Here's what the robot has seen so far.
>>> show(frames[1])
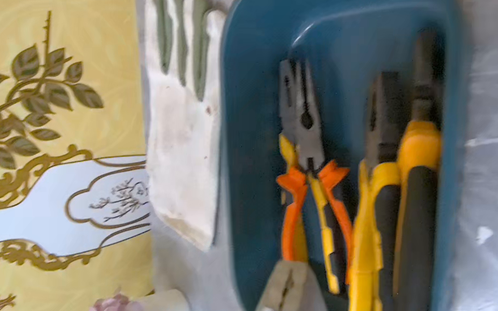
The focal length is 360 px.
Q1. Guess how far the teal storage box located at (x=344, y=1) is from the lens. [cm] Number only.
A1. 24.6

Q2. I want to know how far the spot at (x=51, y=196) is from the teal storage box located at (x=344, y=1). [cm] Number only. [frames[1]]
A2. 43.9

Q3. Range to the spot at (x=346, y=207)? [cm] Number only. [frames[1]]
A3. 26.1

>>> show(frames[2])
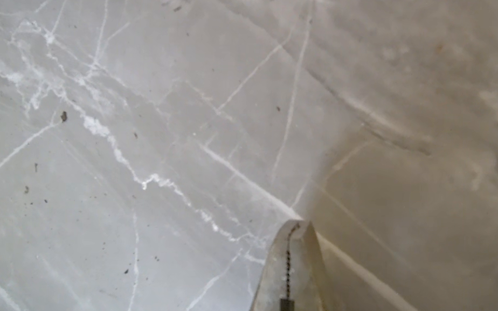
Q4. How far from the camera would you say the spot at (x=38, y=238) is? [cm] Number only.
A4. 15.2

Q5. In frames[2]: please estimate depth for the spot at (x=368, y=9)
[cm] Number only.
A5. 9.4

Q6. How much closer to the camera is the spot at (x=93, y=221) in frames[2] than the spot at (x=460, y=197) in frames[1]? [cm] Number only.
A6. 7.7

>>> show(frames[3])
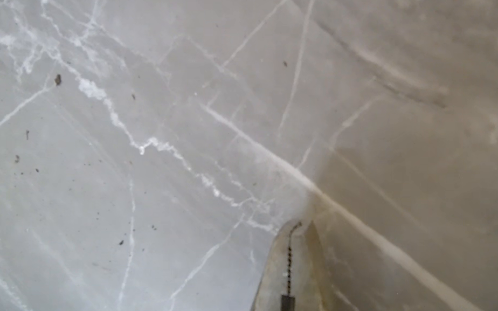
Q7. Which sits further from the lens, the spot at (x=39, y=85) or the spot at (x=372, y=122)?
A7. spot at (x=39, y=85)

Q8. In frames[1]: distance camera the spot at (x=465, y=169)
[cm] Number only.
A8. 21.3

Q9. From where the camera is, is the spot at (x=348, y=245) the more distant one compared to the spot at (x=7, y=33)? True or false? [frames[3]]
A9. False.

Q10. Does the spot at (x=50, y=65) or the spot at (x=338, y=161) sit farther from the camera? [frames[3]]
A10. spot at (x=50, y=65)

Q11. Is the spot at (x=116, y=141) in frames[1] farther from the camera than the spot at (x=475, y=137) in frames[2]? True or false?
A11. True.

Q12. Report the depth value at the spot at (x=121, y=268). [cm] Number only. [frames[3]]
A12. 12.8

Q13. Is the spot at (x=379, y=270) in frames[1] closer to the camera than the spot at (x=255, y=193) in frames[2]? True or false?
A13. False.

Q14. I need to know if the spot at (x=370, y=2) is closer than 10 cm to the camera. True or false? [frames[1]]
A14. False.

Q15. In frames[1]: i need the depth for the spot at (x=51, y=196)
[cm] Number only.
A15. 50.5

